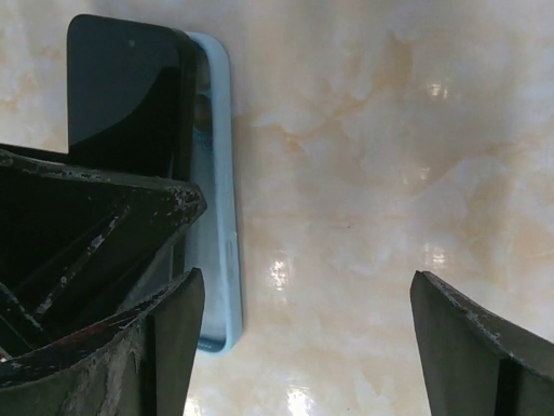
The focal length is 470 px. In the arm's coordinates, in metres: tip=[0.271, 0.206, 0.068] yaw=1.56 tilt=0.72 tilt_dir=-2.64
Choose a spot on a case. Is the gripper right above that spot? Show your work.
Case: pixel (217, 225)
Going straight down, the gripper lands at: (360, 234)
Offset right in the image ≈ -0.066 m
Offset up in the image ≈ -0.002 m
Image right, in the arm's axes = (cos(yaw), sin(yaw)) = (cos(1.56), sin(1.56)) = (0.011, 1.000)
Image up, in the arm's axes = (-sin(yaw), cos(yaw)) = (-1.000, 0.011)
Move = offset right × image right + offset up × image up = -0.066 × (0.011, 1.000) + (-0.002) × (-1.000, 0.011) = (0.001, -0.066) m
New position = tip + move = (0.271, 0.206) + (0.001, -0.066) = (0.272, 0.140) m
Length of the move = √(0.001² + (-0.066)²) = 0.066 m
Lined up (within 0.02 m)? 0.066 ≥ 0.02, so no
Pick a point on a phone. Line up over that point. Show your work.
Phone: pixel (126, 74)
Going straight down, the gripper lands at: (360, 234)
Offset right in the image ≈ -0.091 m
Offset up in the image ≈ 0.064 m
Image right, in the arm's axes = (cos(yaw), sin(yaw)) = (cos(1.56), sin(1.56)) = (0.011, 1.000)
Image up, in the arm's axes = (-sin(yaw), cos(yaw)) = (-1.000, 0.011)
Move = offset right × image right + offset up × image up = -0.091 × (0.011, 1.000) + 0.064 × (-1.000, 0.011) = (-0.065, -0.090) m
New position = tip + move = (0.271, 0.206) + (-0.065, -0.090) = (0.206, 0.116) m
Length of the move = √((-0.065)² + (-0.090)²) = 0.111 m
Lined up before the move (within 0.02 m)? 0.111 ≥ 0.02, so no
